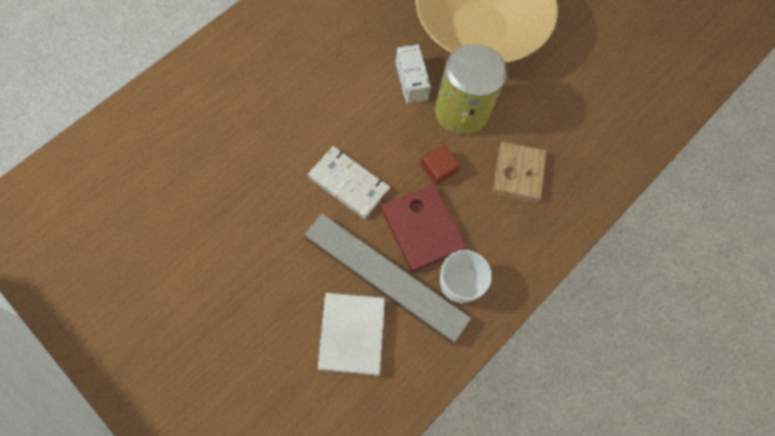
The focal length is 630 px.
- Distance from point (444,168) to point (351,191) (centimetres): 12 centimeters
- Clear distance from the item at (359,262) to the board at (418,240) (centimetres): 1 centimeter
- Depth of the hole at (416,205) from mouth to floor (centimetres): 1 centimeter
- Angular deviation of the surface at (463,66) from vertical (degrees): 90°
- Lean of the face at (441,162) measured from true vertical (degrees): 89°
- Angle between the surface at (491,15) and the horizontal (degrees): 1°
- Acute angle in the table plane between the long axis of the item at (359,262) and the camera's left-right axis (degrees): 35°
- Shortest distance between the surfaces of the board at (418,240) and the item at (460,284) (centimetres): 1 centimeter
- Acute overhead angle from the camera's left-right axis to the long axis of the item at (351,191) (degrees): 37°
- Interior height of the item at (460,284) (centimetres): 4 centimeters
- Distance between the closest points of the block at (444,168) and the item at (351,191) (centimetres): 6 centimeters
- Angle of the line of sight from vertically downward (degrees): 21°
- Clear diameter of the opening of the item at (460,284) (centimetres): 6 centimeters
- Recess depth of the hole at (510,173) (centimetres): 1 centimeter
